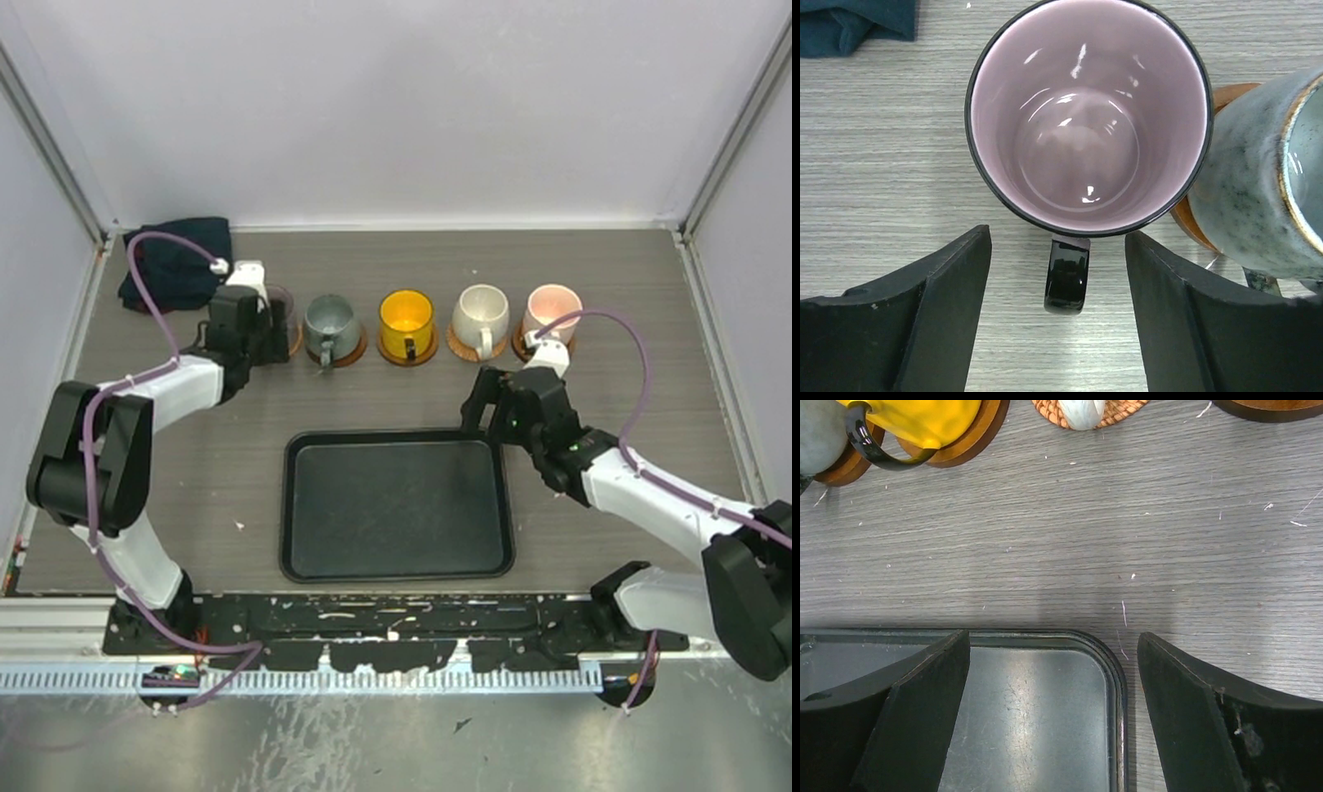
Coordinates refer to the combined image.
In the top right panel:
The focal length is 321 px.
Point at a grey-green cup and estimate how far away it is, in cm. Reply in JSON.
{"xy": [1266, 188], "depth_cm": 11.4}
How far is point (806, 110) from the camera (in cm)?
20.7
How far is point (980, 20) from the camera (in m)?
0.210
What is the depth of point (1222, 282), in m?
0.084
